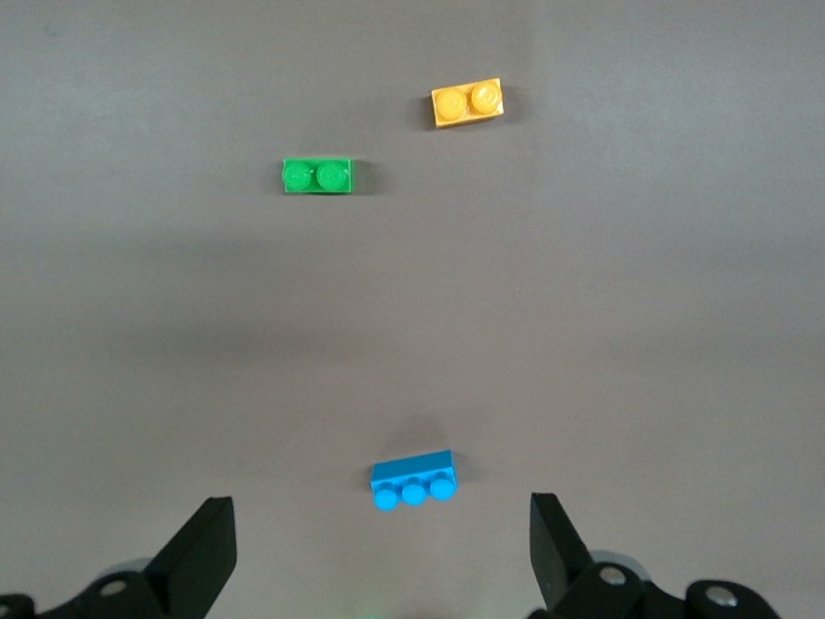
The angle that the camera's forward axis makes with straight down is 16°.
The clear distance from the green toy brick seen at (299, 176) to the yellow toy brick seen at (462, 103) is 8.6 cm.
